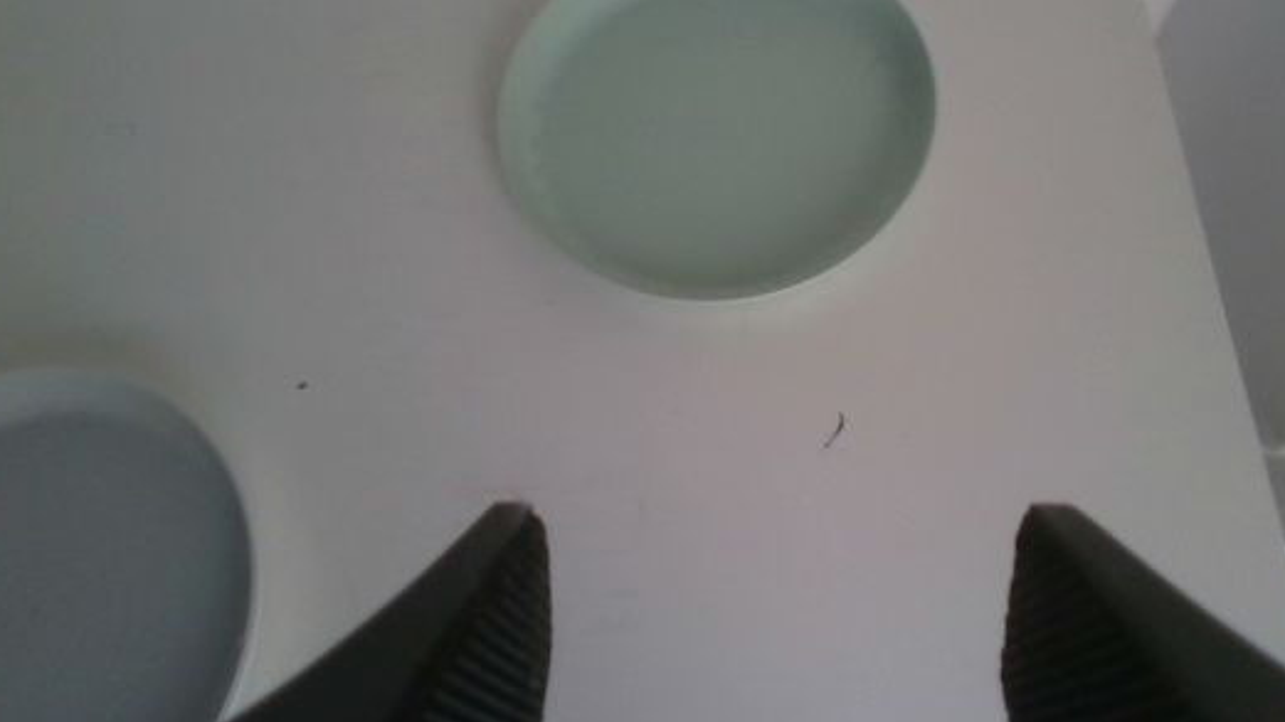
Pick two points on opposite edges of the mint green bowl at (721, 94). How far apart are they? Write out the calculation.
Actual size: about 18.4 cm
Edges: (499, 114), (933, 114)
Apparent size = 933 - 499 = 434 px
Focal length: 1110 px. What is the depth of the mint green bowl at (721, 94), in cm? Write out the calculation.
Depth = focal length * actual size / apparent size = 1110 * 18.4 / 434 = 47.1 cm
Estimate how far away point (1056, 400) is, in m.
0.43
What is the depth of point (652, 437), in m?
0.43
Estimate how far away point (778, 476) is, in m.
0.42
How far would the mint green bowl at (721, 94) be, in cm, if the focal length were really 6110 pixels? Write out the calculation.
Depth = focal length * actual size / apparent size = 6110 * 18.4 / 434 = 259.0 cm
